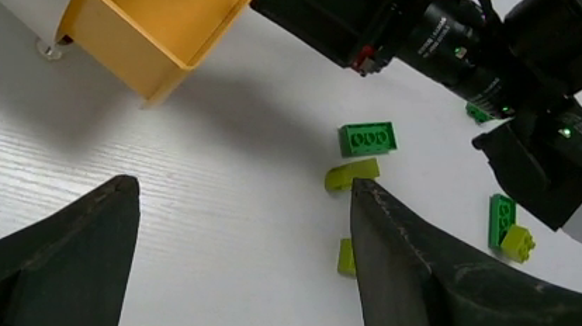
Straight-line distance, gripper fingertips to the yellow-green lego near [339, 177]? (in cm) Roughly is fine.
40
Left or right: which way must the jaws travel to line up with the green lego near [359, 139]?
right
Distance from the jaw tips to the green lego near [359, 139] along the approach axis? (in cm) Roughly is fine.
28
